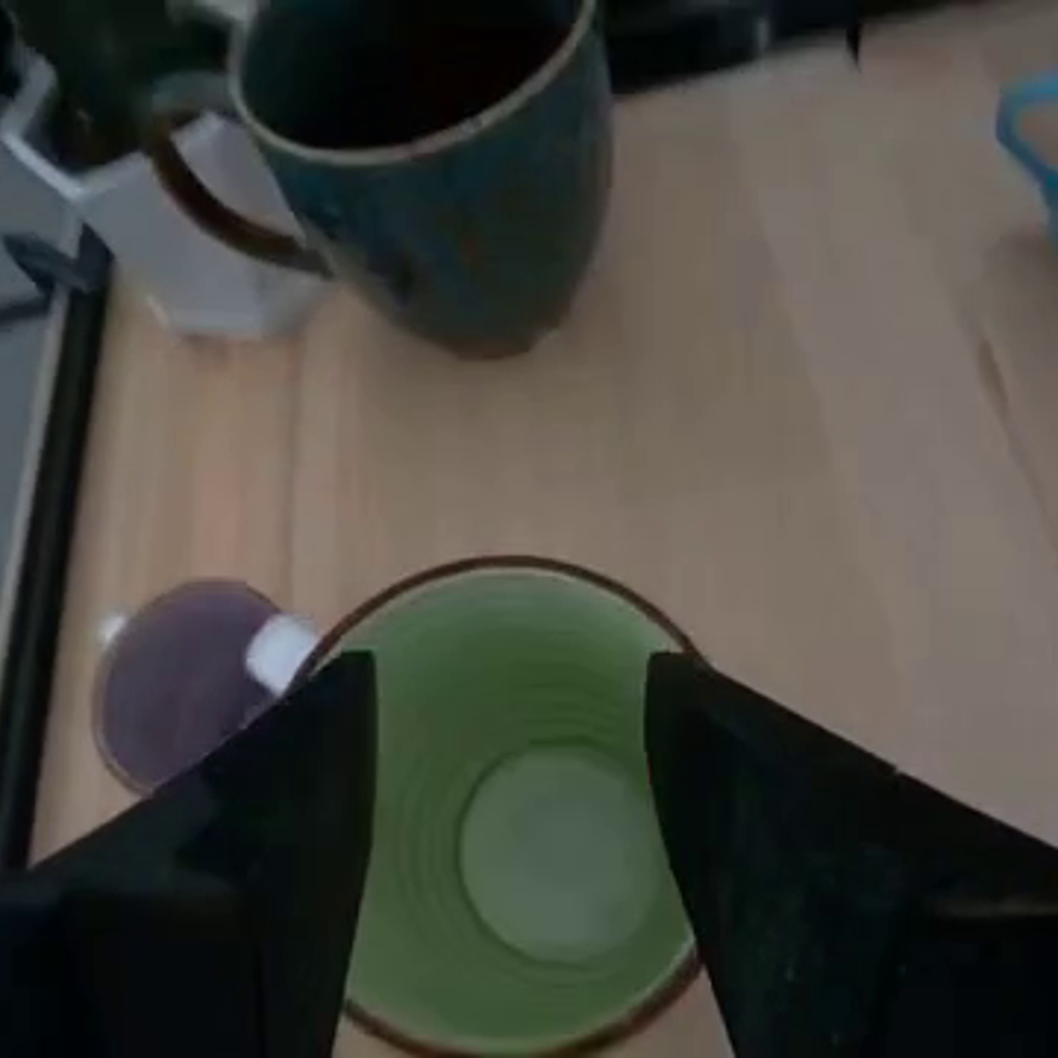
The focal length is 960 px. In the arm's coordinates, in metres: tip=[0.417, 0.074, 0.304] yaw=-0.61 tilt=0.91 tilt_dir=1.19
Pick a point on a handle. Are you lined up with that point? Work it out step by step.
Handle: pixel (216, 218)
Spot straight below the gripper: (661, 914)
Gap right in the image ≈ -0.117 m
Gap up in the image ≈ 0.220 m
Image right, in the arm's axes = (cos(yaw), sin(yaw)) = (cos(-0.61), sin(-0.61)) = (0.820, -0.573)
Image up, in the arm's axes = (-sin(yaw), cos(yaw)) = (0.573, 0.820)
Move = gap right × image right + gap up × image up = -0.117 × (0.820, -0.573) + 0.220 × (0.573, 0.820) = (0.030, 0.247) m
Goal = tip + move = (0.417, 0.074) + (0.030, 0.247) = (0.447, 0.321) m
Distance to move = √(0.030² + 0.247²) = 0.249 m
Lined up (within 0.02 m)? 0.249 ≥ 0.02, so no
